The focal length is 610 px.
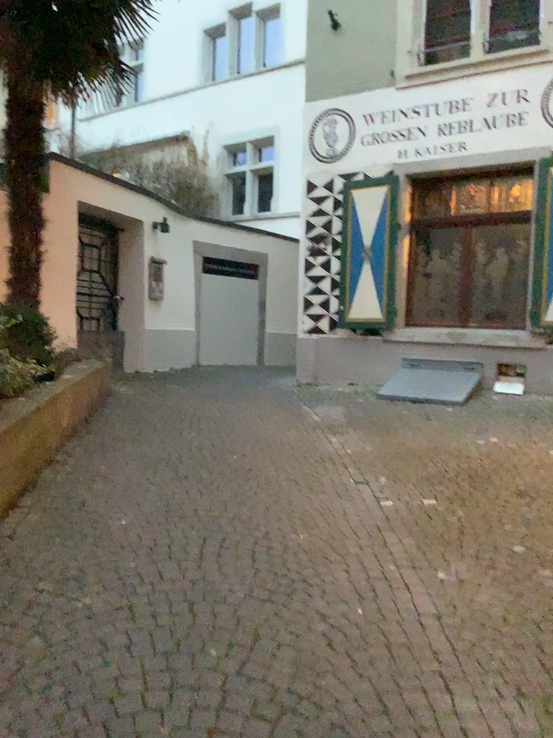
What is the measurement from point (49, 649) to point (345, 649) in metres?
1.02

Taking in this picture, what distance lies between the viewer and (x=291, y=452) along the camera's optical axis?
15.8 ft

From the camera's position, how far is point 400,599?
8.49ft

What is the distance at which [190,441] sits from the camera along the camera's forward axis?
4938 millimetres

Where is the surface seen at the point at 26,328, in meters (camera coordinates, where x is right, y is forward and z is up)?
(-1.87, 4.57, 0.24)

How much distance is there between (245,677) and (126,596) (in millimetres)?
656

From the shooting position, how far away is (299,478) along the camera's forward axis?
416 centimetres

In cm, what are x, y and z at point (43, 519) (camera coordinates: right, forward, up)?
(-118, 310, -80)

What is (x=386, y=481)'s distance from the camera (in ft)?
13.8

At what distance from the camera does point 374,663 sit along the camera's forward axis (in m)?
2.12

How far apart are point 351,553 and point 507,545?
0.84 meters

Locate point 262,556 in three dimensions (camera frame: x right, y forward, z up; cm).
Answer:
(-6, 288, -92)

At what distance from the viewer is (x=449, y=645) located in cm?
226

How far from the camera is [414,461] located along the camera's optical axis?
4695mm

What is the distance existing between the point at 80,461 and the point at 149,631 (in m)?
2.16

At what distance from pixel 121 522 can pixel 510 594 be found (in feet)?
6.20

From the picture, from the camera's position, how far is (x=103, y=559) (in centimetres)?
271
